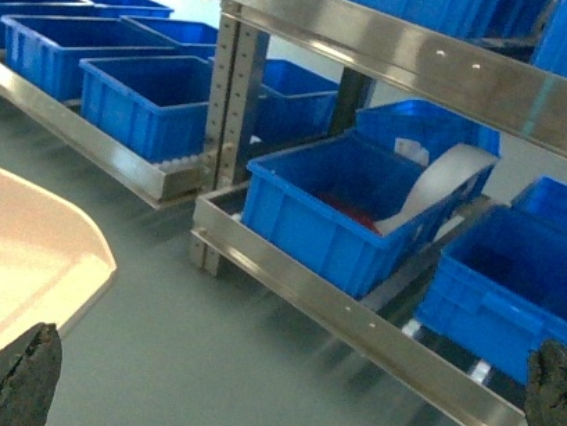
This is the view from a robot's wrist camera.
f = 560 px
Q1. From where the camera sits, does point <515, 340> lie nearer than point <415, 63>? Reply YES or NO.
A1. NO

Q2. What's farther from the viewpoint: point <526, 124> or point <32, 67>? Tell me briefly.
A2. point <32, 67>

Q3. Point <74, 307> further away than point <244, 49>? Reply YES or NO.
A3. NO

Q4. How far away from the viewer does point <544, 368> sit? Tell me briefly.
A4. 4.0 inches.

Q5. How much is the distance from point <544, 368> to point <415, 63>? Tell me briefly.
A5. Roughly 33.3 inches.

